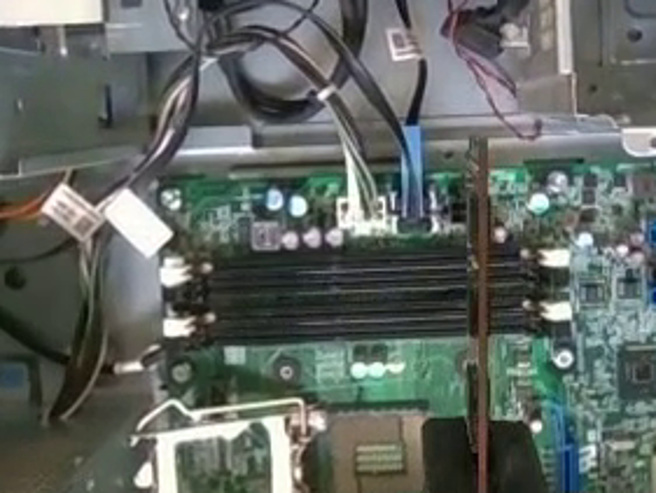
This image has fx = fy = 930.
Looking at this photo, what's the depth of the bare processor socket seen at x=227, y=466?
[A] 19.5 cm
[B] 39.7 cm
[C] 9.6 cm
B
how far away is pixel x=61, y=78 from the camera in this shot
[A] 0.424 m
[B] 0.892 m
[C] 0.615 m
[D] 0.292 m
D
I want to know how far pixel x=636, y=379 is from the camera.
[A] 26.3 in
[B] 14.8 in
B
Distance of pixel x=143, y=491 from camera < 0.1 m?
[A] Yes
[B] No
B
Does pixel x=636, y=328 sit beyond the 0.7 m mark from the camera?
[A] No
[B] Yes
A
